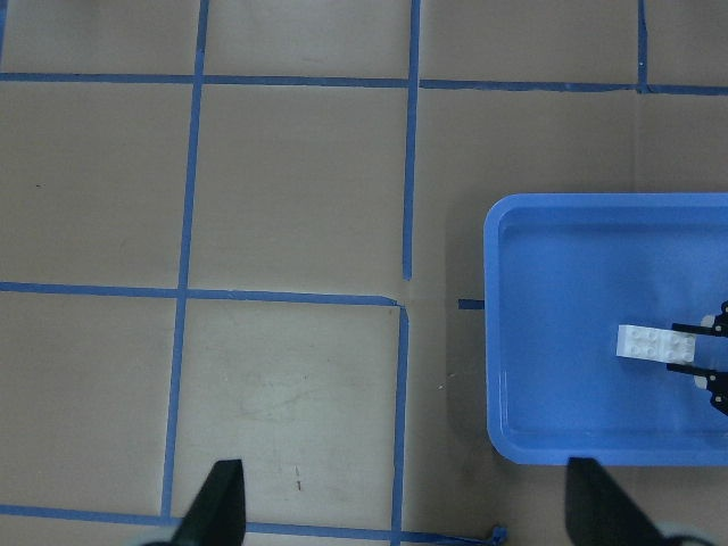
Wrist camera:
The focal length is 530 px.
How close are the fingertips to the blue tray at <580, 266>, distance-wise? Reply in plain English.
The blue tray at <580, 266> sits 44.6 cm from the gripper's fingertips.
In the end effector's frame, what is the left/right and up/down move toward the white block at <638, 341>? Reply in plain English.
The alignment correction needed for the white block at <638, 341> in the end effector's frame is 25.7 cm to the right and 4.7 cm down.
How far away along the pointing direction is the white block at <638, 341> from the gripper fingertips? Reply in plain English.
Only counting the approach direction, the white block at <638, 341> is forward of the fingertip plane by 35.8 cm.
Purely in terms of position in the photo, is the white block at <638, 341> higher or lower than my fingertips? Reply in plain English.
The white block at <638, 341> is higher in the photo.
